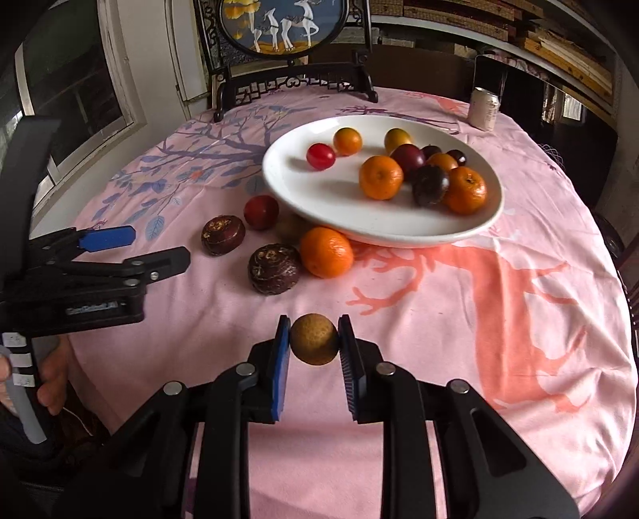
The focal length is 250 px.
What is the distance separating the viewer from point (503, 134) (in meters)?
0.364

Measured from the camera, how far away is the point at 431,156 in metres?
0.221

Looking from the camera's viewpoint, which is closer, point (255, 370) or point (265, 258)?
point (255, 370)

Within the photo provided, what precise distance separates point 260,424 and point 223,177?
0.909ft

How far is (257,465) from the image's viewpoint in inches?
3.86

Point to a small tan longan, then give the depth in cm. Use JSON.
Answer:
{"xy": [314, 339], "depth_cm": 10.2}

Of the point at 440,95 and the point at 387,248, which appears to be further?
the point at 440,95

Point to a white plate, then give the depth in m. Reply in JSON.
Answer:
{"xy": [319, 199], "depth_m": 0.228}

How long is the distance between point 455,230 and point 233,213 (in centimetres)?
21.3

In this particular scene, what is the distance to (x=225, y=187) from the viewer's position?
270 millimetres

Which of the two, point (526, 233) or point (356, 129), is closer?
point (526, 233)

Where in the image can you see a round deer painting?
(279, 24)

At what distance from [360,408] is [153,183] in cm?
40.6

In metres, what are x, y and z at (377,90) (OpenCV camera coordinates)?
(0.173, -0.485, 0.560)

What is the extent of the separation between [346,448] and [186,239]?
0.734 ft

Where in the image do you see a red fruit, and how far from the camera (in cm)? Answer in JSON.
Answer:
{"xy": [260, 211], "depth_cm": 20.4}

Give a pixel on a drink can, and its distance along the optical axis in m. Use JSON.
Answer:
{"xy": [483, 108], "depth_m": 0.342}

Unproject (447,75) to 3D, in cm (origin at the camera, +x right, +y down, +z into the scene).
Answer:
(61.3, -86.6, 77.6)

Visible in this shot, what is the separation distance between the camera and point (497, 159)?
0.933 feet

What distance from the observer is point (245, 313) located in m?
0.166

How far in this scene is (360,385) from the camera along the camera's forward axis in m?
0.070

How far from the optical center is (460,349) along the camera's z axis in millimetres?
135
